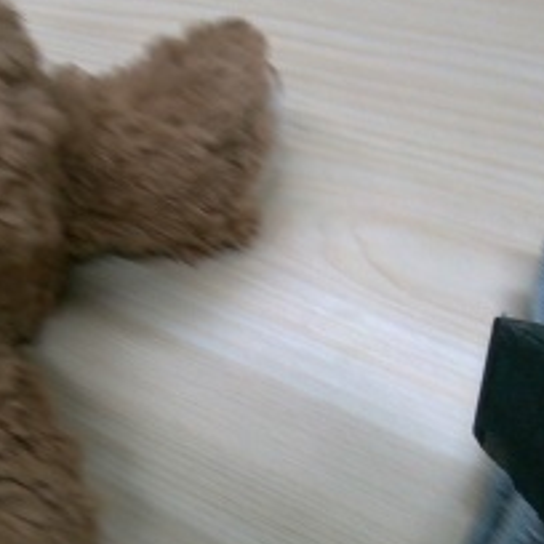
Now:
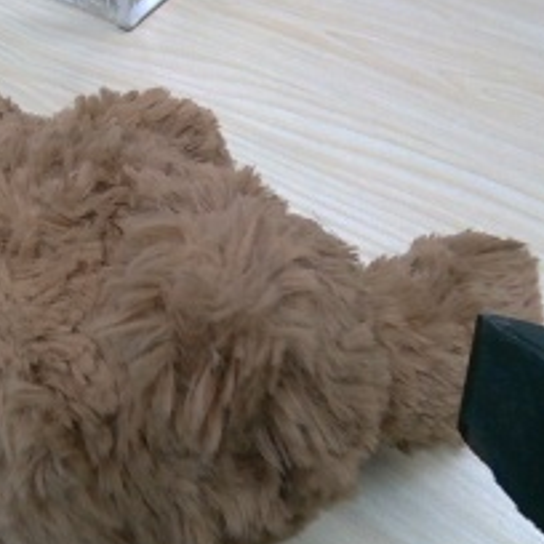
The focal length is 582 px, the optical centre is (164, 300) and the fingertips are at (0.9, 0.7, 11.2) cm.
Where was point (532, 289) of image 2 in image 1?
[253, 58]
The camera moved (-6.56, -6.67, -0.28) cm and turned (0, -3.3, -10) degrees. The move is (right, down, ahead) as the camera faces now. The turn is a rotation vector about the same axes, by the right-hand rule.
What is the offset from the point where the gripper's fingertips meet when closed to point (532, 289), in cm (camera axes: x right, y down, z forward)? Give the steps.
In image 1: (253, 58)
Lens distortion: small
Corrected for the turn = (253, 58) rotated by (0, 3.3, 10) degrees = (329, 77)
Disparity in y = 77 - 289 = -212 px
Pixels from centre = 77 - 300 = -223 px
Depth = (focal length * move down - pixels from centre * move ahead) / disparity = (582 * (-6.67) - (-223) * (-0.28)) / (-212) = (-3881.94 - 62.44) / (-212) = -3944.38 / (-212) = 18.6 cm
Right of the camera = (x - centre x) * depth / focal length = (532 - 164) * 18.6 / 582 = 11.8 cm
Down from the camera = (y - centre y) * depth / focal length = (289 - 300) * 18.6 / 582 = -0.4 cm
Offset = (right, down, depth) - fingertips = (11.8, -0.4, 18.6) - (0.9, 0.7, 11.2) = (10.9, -1.1, 7.4) cm
Would the fingertips close on that exact spot? no
